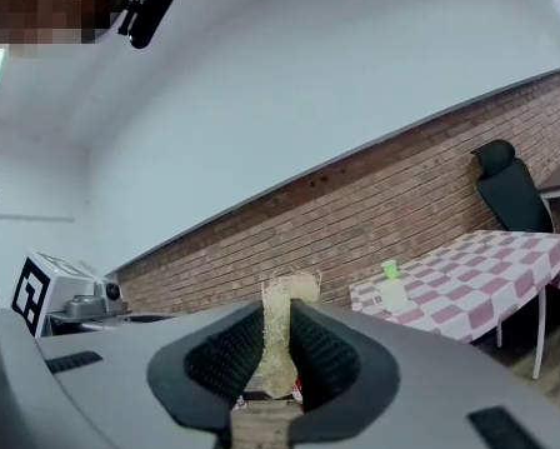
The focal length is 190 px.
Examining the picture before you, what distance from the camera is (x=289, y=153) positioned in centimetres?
101.9

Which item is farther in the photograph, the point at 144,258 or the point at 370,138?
the point at 144,258

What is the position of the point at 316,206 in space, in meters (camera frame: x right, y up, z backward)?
(0.225, 0.105, -1.134)

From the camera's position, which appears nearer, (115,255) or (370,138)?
(370,138)

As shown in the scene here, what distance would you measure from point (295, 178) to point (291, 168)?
6.2 cm

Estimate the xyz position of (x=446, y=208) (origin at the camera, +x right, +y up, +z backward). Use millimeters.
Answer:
(967, 74, -888)

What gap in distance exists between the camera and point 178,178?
124.0 cm

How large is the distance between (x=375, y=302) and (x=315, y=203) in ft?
2.098

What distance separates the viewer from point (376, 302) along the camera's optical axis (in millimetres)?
727

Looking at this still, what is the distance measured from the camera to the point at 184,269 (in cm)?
147.8

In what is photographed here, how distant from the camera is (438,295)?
0.532 meters

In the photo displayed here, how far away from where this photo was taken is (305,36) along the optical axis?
3.014ft

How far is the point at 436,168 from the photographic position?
0.901 m

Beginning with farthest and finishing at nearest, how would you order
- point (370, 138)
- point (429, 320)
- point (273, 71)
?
1. point (273, 71)
2. point (370, 138)
3. point (429, 320)

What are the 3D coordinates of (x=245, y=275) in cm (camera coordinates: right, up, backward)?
(-23.7, -36.0, -129.0)

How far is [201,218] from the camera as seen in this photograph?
47.85 inches

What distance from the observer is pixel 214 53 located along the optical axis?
105.1 centimetres

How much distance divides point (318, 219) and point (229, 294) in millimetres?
838

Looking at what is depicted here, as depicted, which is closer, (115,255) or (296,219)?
(296,219)

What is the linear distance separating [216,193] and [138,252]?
3.341 ft

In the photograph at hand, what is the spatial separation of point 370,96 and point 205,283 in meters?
1.705

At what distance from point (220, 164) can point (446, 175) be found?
140.0 centimetres

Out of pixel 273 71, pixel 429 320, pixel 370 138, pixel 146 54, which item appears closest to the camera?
pixel 429 320
